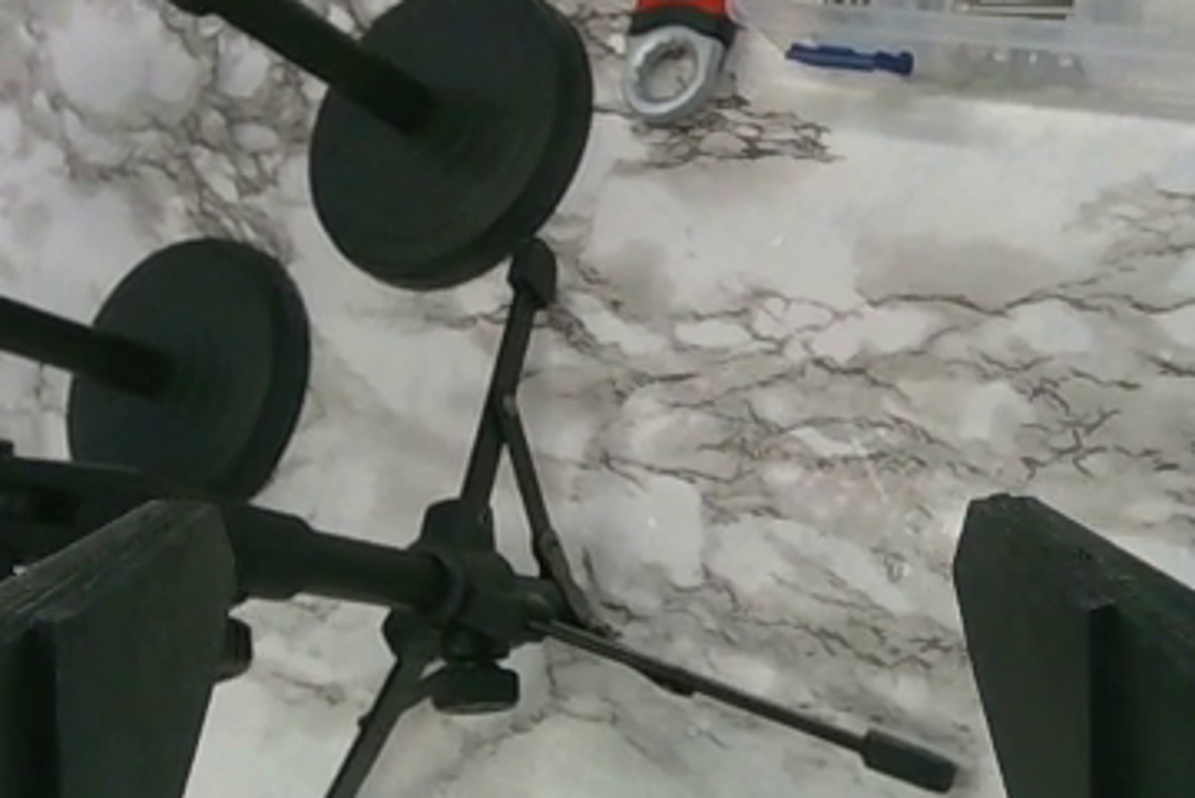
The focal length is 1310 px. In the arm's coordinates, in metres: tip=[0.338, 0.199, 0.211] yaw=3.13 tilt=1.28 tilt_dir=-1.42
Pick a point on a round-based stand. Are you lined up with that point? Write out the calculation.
Round-based stand: at (425, 210)
Going straight down, the gripper lands at: (1011, 691)
Gap right in the image ≈ -0.165 m
Gap up in the image ≈ 0.161 m
Image right, in the arm's axes = (cos(yaw), sin(yaw)) = (cos(3.13), sin(3.13)) = (-1.000, 0.012)
Image up, in the arm's axes = (-sin(yaw), cos(yaw)) = (-0.012, -1.000)
Move = gap right * image right + gap up * image up = -0.165 * (-1.000, 0.012) + 0.161 * (-0.012, -1.000) = (0.163, -0.163) m
New position = tip + move = (0.338, 0.199) + (0.163, -0.163) = (0.501, 0.036) m
Distance to move = sqrt(0.163^2 + (-0.163)^2) = 0.231 m
Lined up (within 0.02 m)? 0.231 >= 0.02, so no
